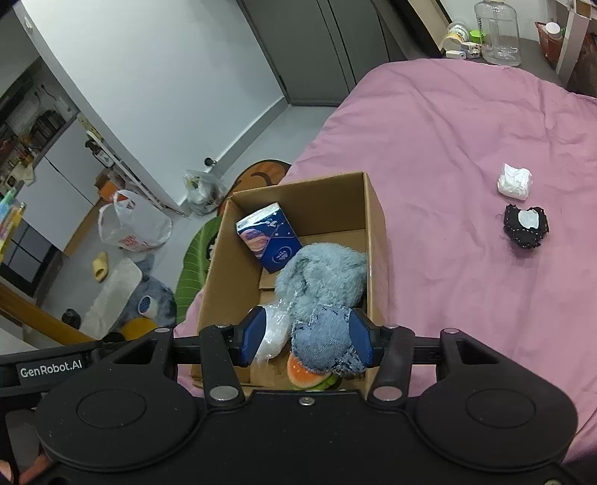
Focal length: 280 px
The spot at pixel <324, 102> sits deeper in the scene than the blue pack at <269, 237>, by 110.9 centimetres.
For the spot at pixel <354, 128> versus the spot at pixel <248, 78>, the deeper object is the spot at pixel <248, 78>.
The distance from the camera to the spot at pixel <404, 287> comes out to 27.3 centimetres.
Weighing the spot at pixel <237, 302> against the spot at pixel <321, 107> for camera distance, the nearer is the spot at pixel <237, 302>.
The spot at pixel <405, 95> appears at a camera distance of 42.7 centimetres.
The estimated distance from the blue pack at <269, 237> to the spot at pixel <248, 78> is 134.3 centimetres.
